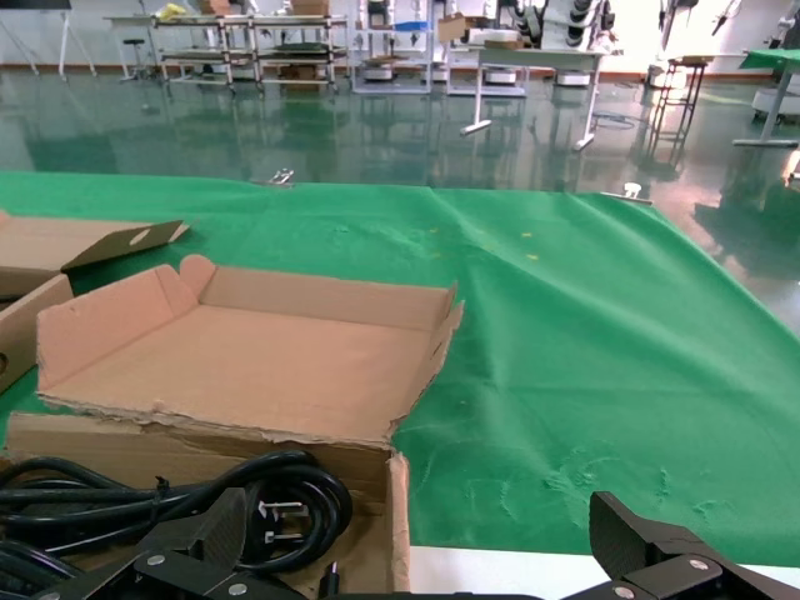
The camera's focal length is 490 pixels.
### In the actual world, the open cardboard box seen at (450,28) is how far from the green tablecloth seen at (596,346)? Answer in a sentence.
My estimate is 131.7 inches.

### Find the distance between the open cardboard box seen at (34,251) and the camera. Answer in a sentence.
The depth is 19.1 inches.

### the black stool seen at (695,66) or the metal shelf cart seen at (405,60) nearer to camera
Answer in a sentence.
The black stool is nearer the lens.

